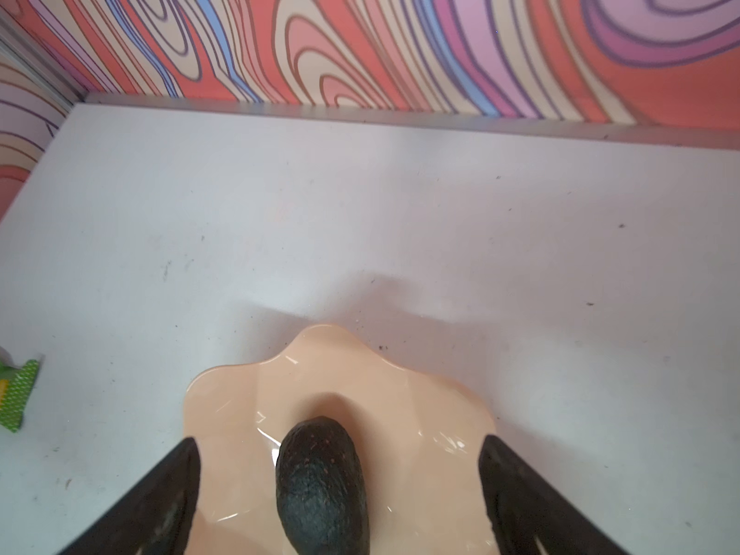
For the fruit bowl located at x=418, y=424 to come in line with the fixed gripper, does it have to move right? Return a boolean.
False
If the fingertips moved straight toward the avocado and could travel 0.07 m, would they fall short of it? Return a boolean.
True
